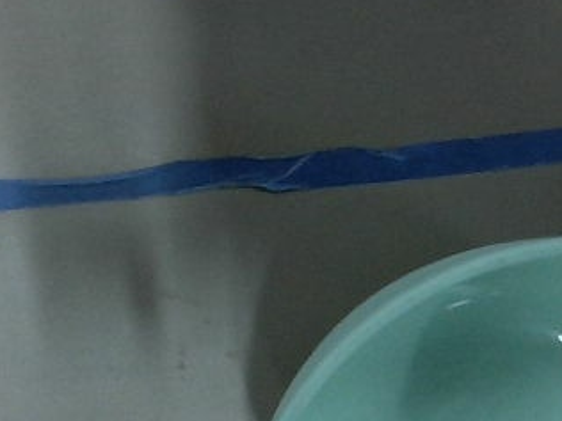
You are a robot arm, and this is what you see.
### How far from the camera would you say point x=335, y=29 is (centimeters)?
Roughly 22.5 cm

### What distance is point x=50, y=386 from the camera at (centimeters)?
Roughly 23.2 cm

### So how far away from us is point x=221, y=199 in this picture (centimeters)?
Roughly 22.9 cm

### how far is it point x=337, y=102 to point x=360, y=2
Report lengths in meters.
Roughly 0.027 m

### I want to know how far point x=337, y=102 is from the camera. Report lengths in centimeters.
Roughly 22.8 cm

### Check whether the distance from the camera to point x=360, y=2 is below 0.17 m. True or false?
False

